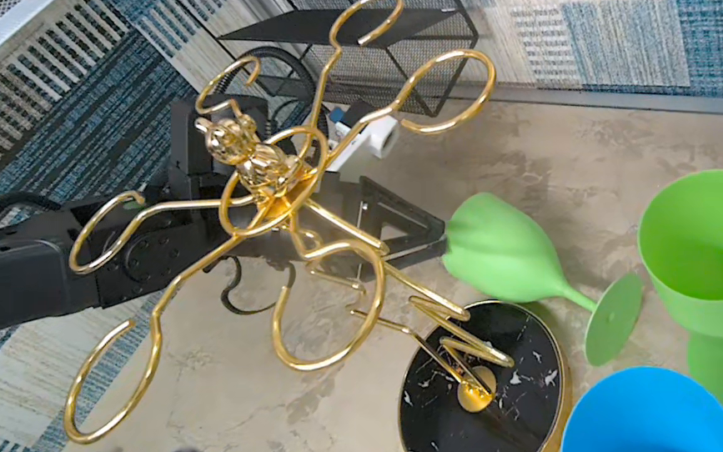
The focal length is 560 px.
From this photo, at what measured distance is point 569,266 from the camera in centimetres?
51.5

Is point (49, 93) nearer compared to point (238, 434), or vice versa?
point (238, 434)

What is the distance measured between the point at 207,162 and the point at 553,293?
0.969 feet

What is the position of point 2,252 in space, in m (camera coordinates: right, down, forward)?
(-0.214, 0.012, 0.407)

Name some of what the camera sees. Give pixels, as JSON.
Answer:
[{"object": "green wine glass", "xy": [497, 247]}, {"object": "wine glass rack", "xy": [480, 393]}]

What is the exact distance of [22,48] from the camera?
76.3 cm

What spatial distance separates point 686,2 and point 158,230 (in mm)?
495

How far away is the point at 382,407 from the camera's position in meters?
0.558

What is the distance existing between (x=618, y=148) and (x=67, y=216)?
1.598 ft

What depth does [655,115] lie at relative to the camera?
546mm

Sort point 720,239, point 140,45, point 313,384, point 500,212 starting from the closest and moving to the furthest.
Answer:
point 720,239, point 500,212, point 313,384, point 140,45

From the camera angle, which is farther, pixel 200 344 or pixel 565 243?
pixel 200 344

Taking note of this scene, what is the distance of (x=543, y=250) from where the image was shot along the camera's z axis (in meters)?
0.470

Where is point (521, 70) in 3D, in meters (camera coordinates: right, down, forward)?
(0.209, -0.189, 0.695)

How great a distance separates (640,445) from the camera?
0.307 meters

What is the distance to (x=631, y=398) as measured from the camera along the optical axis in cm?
28.5

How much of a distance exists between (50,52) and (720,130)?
79.0 centimetres

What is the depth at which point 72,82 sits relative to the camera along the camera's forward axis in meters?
0.804
